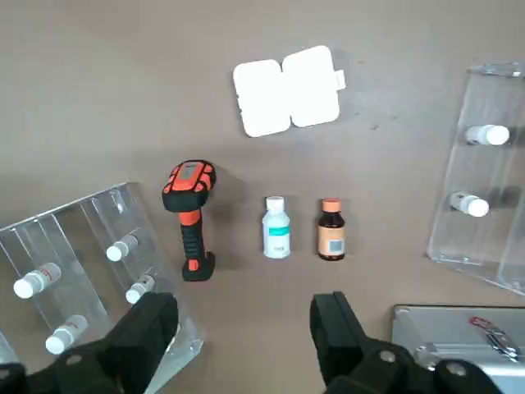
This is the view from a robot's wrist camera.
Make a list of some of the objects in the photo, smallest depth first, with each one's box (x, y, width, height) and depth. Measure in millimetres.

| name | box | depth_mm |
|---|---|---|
| small white vial | [465, 125, 45, 21] | 452 |
| orange black power drill | [162, 160, 55, 122] | 460 |
| small white vial | [13, 263, 49, 36] | 470 |
| small white vial | [450, 192, 40, 26] | 473 |
| silver metal case | [391, 305, 134, 89] | 475 |
| small white vial | [45, 315, 43, 40] | 485 |
| brown medicine bottle | [318, 199, 27, 62] | 518 |
| white plastic bottle | [262, 196, 28, 63] | 521 |
| small white vial | [106, 234, 33, 28] | 541 |
| small white vial | [126, 275, 29, 30] | 585 |

